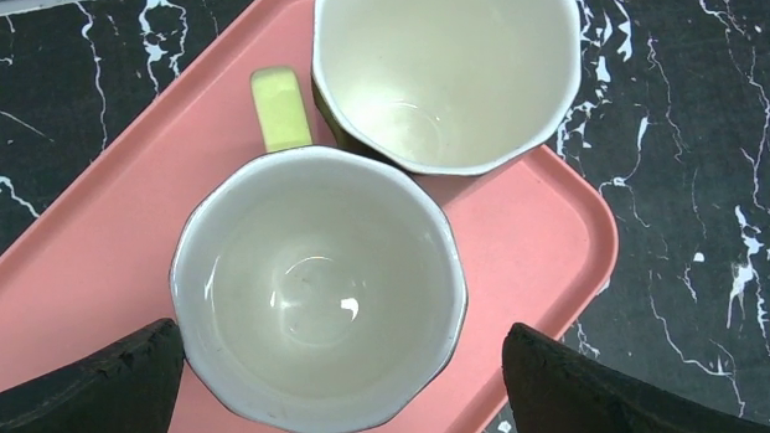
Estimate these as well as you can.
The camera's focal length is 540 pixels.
[request] left or right of the jaws: the handle at <283, 109>
[reply] left
[request] Ignoring left-right and up-down, how far ahead of the fingers along the gripper's pointing direction is the yellow-green mug at <320, 292>? Answer in millimeters. Leave out the unit.
[reply] 11
[request] do i go right to grab the pink tray at <57, 302>?
[reply] no
[request] Measure the sideways offset of the yellow-green mug at <320, 292> from the jaws. Answer in millimeters. Leave out the unit. Count right as positive.
[reply] -6
